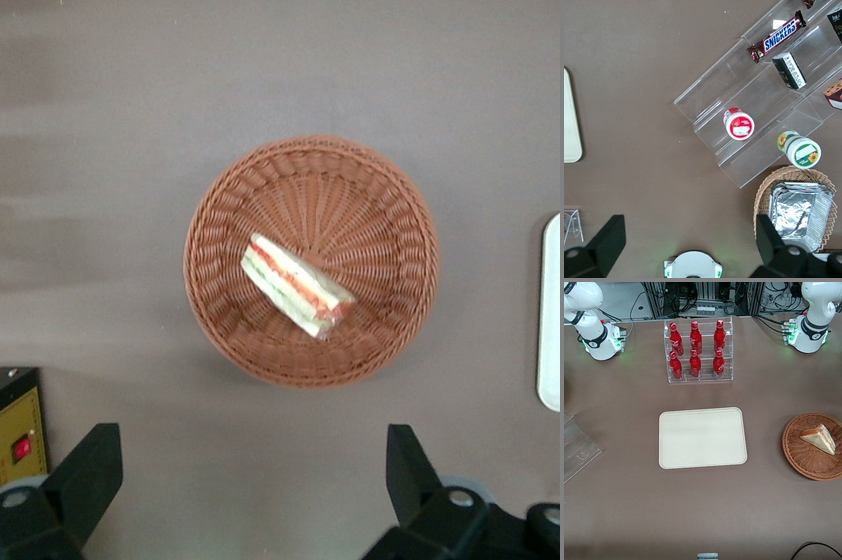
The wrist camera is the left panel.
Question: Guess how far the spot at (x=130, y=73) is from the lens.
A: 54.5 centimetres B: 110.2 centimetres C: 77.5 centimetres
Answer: A: 54.5 centimetres

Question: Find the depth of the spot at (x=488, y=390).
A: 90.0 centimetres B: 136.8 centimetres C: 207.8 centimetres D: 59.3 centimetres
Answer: D: 59.3 centimetres

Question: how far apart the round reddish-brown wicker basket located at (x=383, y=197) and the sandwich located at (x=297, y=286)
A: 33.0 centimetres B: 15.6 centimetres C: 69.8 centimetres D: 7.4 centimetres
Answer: B: 15.6 centimetres

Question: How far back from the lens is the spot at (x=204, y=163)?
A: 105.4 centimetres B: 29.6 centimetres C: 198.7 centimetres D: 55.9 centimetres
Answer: D: 55.9 centimetres

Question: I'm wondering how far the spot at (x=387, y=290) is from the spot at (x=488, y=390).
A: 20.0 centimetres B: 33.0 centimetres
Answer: A: 20.0 centimetres

